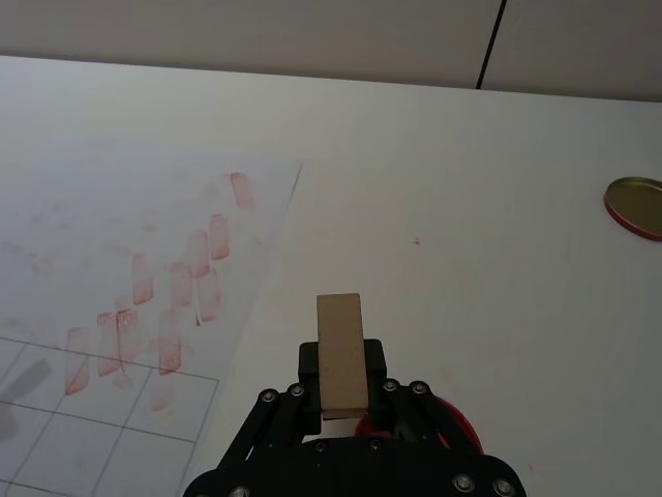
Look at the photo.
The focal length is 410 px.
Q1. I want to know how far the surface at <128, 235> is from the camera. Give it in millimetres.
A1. 294 mm

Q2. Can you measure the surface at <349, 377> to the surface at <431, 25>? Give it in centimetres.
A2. 33.1 cm

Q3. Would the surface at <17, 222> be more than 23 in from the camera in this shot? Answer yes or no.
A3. no

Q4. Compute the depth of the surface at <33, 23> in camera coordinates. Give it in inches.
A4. 16.3 in

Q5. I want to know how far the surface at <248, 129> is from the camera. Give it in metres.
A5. 0.361 m

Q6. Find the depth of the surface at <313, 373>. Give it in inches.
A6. 6.2 in

